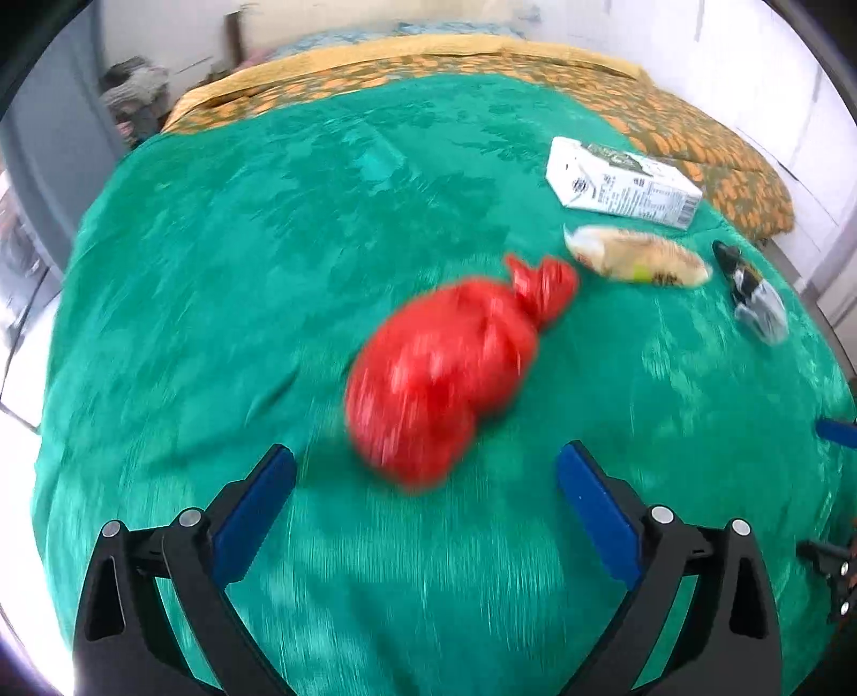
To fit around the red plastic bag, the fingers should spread 47 mm.
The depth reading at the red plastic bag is 97 mm.
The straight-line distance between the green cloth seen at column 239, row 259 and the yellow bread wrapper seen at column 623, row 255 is 215 mm.
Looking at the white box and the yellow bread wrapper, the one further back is the white box.
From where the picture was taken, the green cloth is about 167 mm away.
